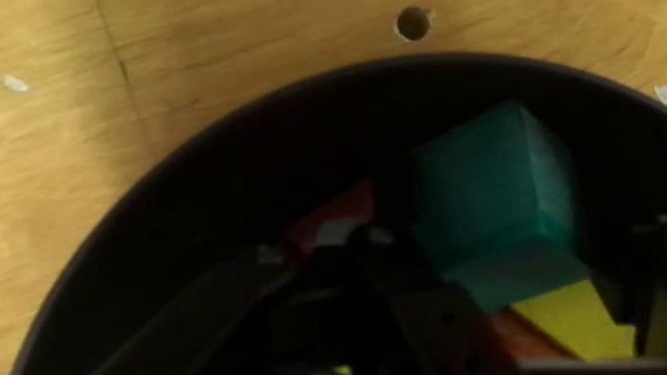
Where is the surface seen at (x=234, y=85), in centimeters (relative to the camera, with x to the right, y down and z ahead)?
(-2.7, -2.8, 19.9)

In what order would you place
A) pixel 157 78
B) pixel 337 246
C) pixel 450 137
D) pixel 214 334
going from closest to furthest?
1. pixel 214 334
2. pixel 337 246
3. pixel 450 137
4. pixel 157 78

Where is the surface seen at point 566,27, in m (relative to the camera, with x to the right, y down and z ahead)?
(0.067, -0.046, 0.201)

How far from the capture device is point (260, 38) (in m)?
0.199

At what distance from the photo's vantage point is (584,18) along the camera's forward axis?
20.1 cm

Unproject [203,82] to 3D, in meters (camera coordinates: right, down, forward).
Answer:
(-0.036, -0.029, 0.199)

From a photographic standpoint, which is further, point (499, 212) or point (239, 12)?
point (239, 12)

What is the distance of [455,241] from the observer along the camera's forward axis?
0.492ft

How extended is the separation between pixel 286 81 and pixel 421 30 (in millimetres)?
41

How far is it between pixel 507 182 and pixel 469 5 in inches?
2.92

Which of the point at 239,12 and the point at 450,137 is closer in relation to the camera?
the point at 450,137

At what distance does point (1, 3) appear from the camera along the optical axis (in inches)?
7.82

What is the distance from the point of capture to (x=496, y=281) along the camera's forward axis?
151 millimetres

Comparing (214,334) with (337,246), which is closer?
(214,334)

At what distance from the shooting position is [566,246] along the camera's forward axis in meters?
0.141

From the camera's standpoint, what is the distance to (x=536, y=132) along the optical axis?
0.499 ft

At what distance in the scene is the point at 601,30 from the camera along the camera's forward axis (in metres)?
0.201

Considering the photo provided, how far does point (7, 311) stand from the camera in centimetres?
19.9

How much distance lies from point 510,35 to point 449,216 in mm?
73

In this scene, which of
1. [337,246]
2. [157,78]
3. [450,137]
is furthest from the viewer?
[157,78]

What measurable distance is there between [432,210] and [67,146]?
10.4 cm

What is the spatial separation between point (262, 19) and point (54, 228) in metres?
0.080
